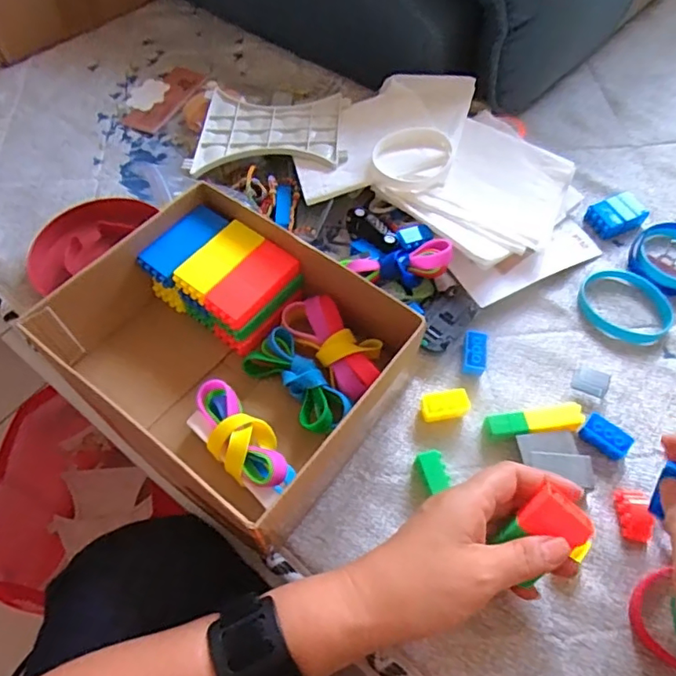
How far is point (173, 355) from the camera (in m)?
0.348
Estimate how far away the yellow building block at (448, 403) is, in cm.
40.3
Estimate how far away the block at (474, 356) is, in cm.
42.6
